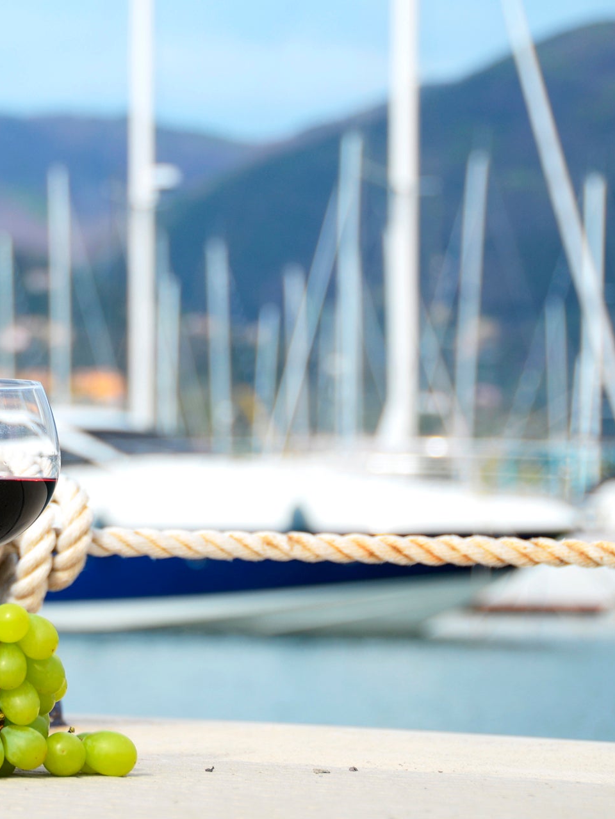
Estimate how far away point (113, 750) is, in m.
1.53
